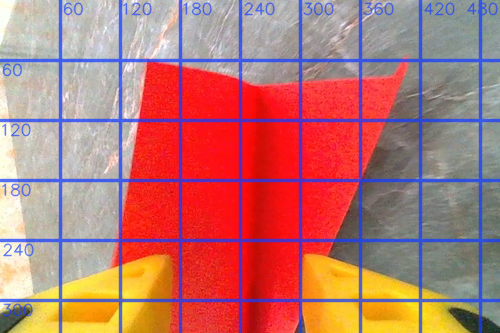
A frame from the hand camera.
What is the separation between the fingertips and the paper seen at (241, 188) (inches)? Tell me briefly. The straight-line distance between the gripper tips and the paper seen at (241, 188) is 2.3 in.
